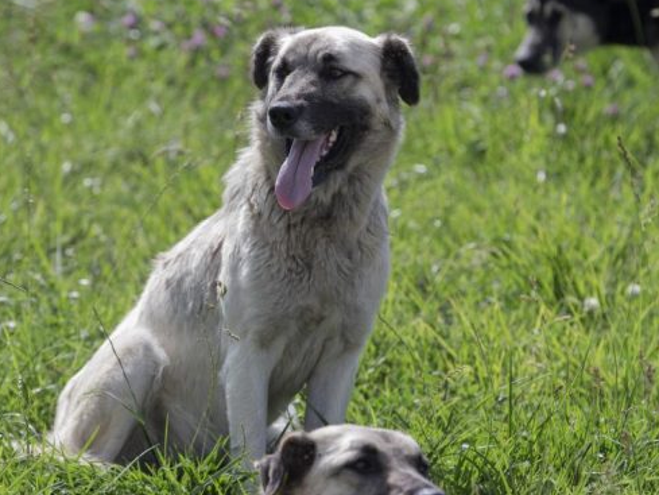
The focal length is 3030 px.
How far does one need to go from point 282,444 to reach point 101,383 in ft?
8.27

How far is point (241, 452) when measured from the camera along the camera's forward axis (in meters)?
9.30

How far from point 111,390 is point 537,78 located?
25.0 ft

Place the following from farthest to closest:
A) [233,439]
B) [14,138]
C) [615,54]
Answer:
[615,54]
[14,138]
[233,439]

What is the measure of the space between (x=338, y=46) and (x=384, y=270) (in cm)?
73

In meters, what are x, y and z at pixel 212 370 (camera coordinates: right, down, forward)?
(-0.38, 0.40, 9.77)

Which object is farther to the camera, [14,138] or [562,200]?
[14,138]

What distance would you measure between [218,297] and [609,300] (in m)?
2.86

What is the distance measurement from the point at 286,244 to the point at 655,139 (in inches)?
282

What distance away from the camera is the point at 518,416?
9528 millimetres

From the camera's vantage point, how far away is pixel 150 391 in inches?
402

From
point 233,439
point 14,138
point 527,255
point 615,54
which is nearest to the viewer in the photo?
point 233,439

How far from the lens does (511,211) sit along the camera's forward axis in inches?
538

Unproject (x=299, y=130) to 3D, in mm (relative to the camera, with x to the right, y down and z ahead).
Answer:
(-91, -361, 9337)

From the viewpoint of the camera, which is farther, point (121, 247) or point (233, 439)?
point (121, 247)

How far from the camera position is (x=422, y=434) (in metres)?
9.45

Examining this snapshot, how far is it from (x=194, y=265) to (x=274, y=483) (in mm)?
2808

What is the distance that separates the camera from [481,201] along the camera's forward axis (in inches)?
559

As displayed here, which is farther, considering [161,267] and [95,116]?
[95,116]

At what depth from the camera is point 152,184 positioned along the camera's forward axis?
1532 centimetres

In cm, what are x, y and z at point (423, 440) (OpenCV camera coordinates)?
(29, 60, 940)

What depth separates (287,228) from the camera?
9602mm

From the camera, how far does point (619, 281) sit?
481 inches
